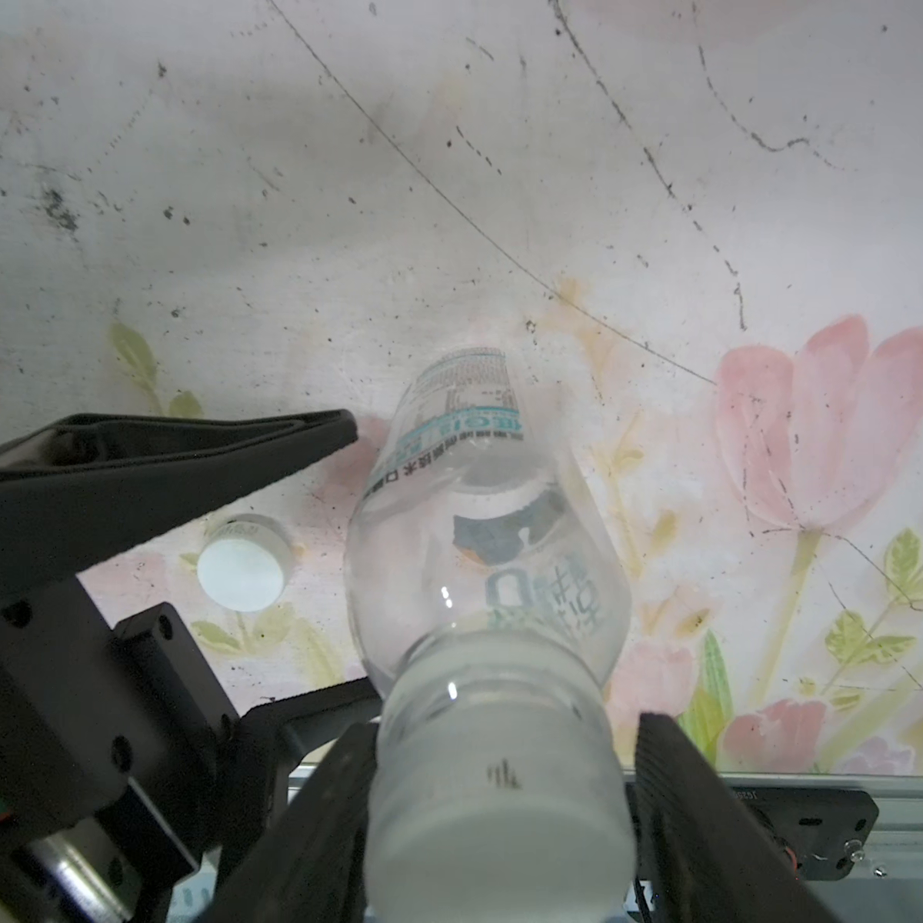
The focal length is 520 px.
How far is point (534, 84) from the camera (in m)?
0.186
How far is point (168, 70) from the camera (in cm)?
17.8
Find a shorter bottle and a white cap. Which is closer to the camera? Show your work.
Shorter bottle: pixel (473, 771), depth ≈ 7.3 cm
White cap: pixel (247, 552), depth ≈ 23.6 cm
Compare the depths: 7.3 < 23.6
Closer: shorter bottle
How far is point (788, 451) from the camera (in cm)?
24.6
